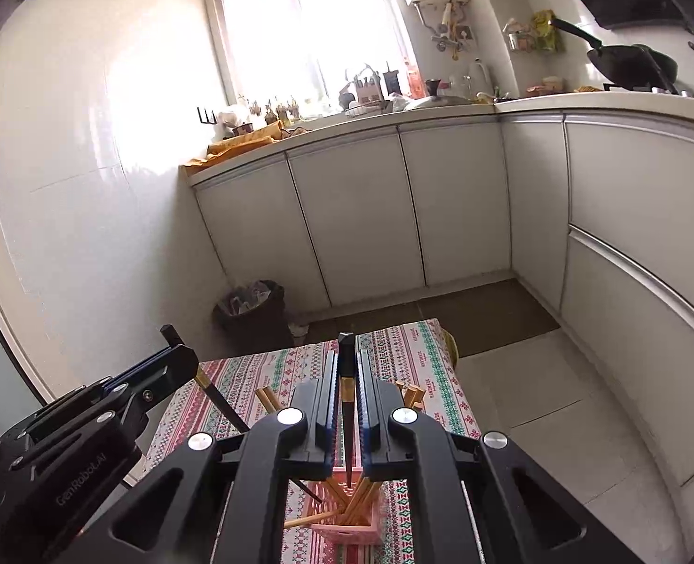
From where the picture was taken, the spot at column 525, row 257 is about 964 mm away.
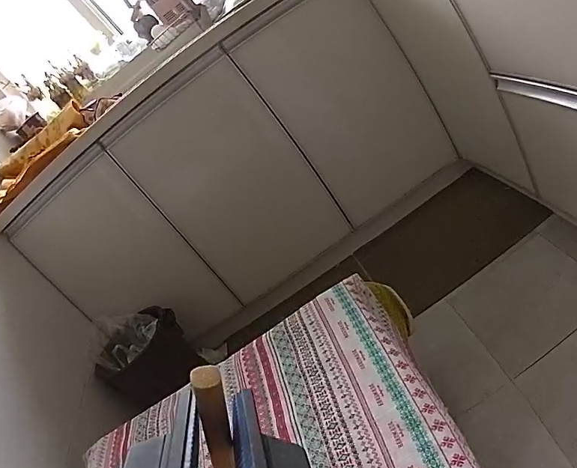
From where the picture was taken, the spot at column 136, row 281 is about 1259 mm away.
